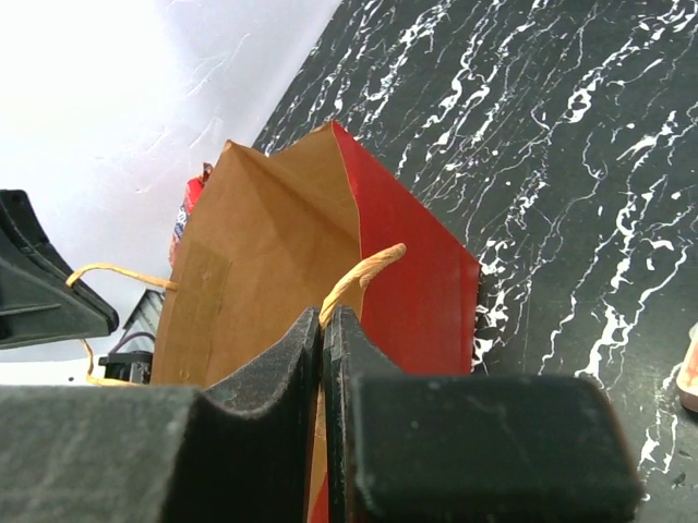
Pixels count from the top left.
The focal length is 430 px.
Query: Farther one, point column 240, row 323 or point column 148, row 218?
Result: point column 148, row 218
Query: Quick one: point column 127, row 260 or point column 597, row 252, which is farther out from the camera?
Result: point column 127, row 260
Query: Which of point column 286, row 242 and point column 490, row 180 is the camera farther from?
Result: point column 490, row 180
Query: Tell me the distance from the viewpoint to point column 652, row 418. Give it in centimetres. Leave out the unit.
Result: 32.7
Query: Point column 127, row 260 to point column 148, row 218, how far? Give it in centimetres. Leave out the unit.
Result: 9.3
